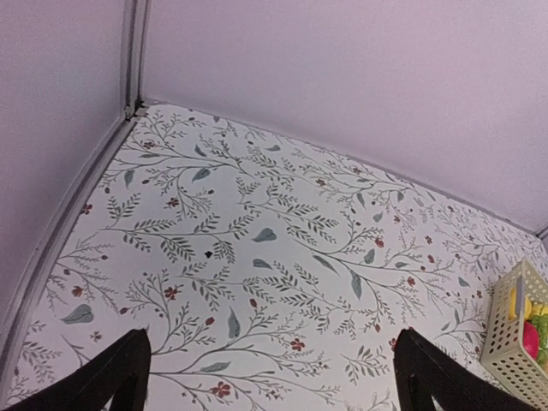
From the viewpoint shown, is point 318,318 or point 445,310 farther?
point 445,310

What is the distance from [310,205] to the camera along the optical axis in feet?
1.335

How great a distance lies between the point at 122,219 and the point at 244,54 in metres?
0.297

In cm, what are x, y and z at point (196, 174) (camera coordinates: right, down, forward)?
(-9.9, -3.6, 37.9)

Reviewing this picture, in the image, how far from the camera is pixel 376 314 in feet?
1.068

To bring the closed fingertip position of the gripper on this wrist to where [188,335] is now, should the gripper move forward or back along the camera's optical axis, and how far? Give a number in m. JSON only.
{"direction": "forward", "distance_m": 0.156}

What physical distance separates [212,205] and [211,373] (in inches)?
7.73

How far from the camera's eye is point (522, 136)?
45.1 centimetres

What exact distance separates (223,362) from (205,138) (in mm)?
314

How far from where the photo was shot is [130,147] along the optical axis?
0.371 meters

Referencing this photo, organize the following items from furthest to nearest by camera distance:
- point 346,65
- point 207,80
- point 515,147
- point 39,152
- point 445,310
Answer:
point 515,147 > point 207,80 > point 346,65 > point 445,310 > point 39,152

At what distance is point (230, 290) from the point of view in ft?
0.962

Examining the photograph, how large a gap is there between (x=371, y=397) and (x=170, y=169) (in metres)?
0.370

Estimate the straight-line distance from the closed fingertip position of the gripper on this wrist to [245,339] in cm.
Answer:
19.2

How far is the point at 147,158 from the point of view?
36.8cm

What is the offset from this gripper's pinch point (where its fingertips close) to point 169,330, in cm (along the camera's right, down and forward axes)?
(-9.6, 7.0, 15.2)

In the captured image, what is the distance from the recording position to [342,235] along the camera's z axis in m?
0.391

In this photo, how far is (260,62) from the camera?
16.40 inches

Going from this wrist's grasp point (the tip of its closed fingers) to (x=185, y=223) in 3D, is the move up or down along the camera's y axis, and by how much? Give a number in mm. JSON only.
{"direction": "up", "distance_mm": 27}

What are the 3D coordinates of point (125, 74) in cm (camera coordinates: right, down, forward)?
(-24.0, -20.9, 40.8)

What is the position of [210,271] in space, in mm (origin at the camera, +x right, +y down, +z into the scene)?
(-65, 75, 299)

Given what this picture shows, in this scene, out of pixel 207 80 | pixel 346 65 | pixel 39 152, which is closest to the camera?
pixel 39 152

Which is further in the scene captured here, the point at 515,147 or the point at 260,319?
the point at 515,147

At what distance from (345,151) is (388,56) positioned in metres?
0.199

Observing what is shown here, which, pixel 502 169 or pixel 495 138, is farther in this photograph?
pixel 502 169

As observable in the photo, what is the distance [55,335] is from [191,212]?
0.677ft

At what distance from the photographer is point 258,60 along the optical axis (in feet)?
1.359
